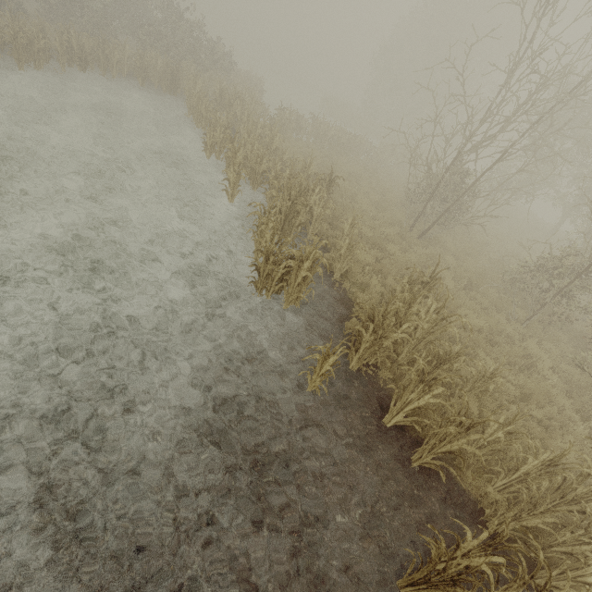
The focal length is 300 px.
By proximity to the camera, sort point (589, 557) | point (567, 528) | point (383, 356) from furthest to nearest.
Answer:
point (383, 356)
point (567, 528)
point (589, 557)

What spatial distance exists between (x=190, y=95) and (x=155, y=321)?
16064 mm

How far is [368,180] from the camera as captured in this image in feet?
59.7

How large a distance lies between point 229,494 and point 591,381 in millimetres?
9439

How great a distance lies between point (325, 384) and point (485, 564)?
125 inches

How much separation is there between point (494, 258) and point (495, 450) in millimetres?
12378

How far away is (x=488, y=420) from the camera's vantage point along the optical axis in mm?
3922

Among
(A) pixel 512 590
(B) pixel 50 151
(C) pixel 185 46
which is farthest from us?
(C) pixel 185 46

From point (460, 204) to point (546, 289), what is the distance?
630 cm

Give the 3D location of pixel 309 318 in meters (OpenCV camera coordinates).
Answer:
(0.32, 0.54, 7.09)

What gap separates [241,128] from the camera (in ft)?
49.0

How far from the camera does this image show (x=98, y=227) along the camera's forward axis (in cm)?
729

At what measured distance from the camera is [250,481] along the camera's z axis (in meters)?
4.11

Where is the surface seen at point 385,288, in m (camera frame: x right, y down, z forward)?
(2.78, -0.25, 9.23)

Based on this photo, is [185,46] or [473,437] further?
[185,46]

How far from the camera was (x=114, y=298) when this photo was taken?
19.0ft

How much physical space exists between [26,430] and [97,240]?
4523mm

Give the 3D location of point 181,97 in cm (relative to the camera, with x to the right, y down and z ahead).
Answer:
(-765, -1329, 1983)

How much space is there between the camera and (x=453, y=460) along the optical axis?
212 inches

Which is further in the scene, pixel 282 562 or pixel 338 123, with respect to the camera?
pixel 338 123

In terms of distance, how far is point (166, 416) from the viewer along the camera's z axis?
4.42 metres

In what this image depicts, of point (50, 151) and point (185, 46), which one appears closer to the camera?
point (50, 151)

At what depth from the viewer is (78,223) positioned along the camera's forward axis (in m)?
7.14
